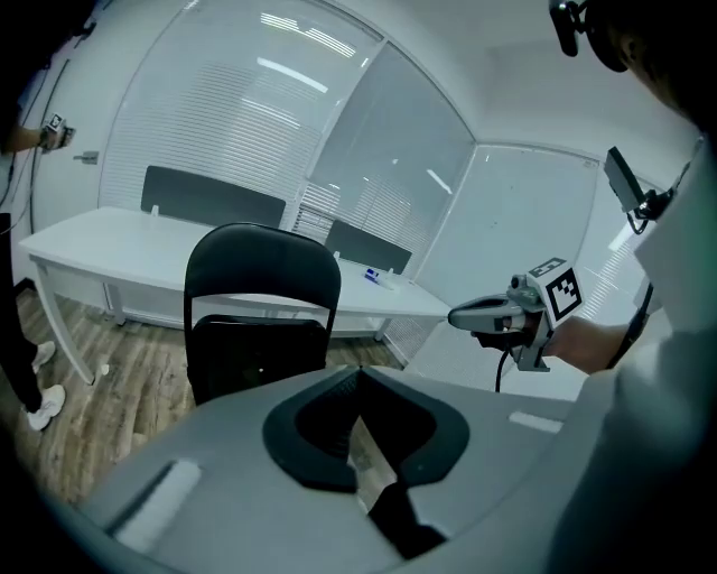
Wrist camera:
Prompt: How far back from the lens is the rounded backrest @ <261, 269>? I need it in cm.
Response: Roughly 40.9 centimetres.

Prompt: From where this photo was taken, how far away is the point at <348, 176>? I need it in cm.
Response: 94.1 centimetres.

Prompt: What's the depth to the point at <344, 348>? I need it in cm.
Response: 149.2 centimetres or so.

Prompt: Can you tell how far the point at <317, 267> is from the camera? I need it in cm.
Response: The depth is 48.9 centimetres.

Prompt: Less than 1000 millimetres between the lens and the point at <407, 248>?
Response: No

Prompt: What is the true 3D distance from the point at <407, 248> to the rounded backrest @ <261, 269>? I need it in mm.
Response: My estimate is 1292 millimetres.

